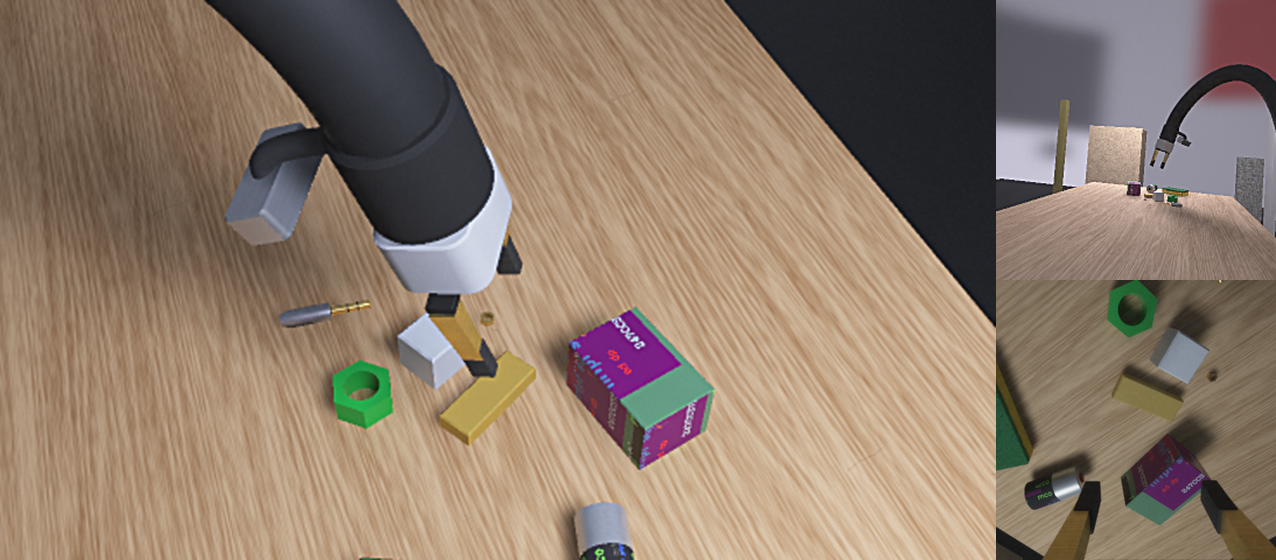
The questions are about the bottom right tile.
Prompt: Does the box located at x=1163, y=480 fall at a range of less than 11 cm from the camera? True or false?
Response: false

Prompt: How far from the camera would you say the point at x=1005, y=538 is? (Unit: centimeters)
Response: The estimated depth of the point at x=1005, y=538 from the camera is 139.7 cm.

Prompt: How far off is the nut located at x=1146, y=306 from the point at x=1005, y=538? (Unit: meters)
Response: The distance separating the point at x=1005, y=538 and the nut located at x=1146, y=306 is roughly 1.681 m.

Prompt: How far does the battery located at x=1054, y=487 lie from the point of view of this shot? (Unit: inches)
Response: Measured from the camera, the battery located at x=1054, y=487 is 9.7 in away.

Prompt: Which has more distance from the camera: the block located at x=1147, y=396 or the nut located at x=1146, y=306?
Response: Measured from the camera, the farther of the nut located at x=1146, y=306 and the block located at x=1147, y=396 is the block.

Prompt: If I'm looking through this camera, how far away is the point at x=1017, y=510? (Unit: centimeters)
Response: The distance between the lens and the point at x=1017, y=510 is 29.0 cm.

